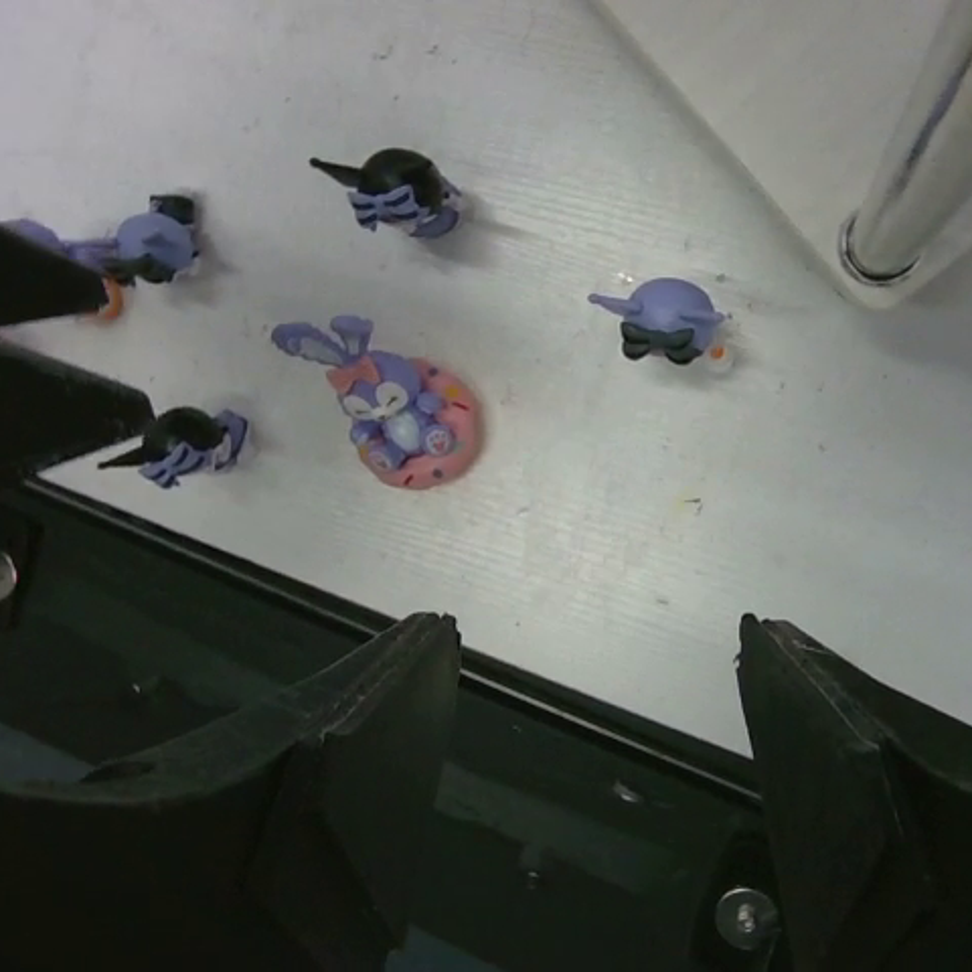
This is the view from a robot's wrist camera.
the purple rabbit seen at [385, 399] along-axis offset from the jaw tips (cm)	17
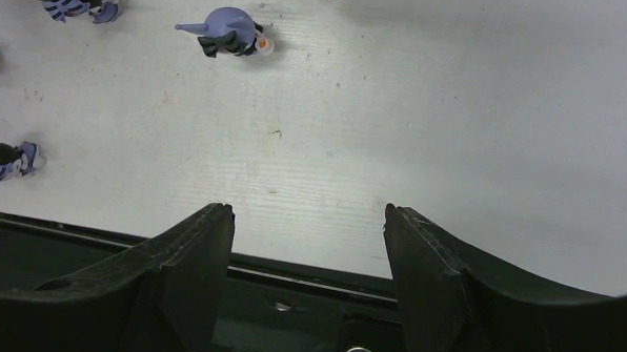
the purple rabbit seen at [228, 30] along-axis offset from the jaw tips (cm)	15
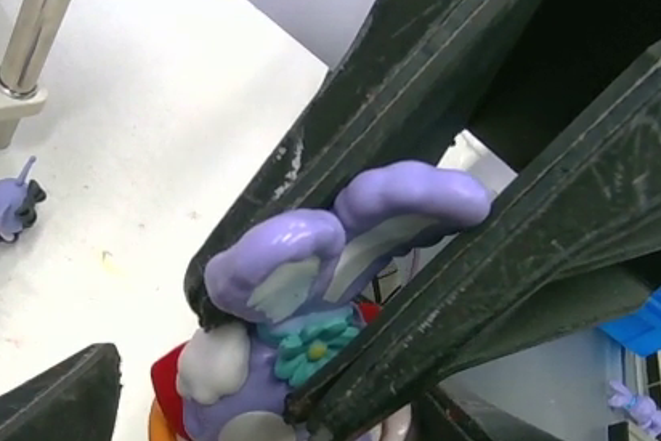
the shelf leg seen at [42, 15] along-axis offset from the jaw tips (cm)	29
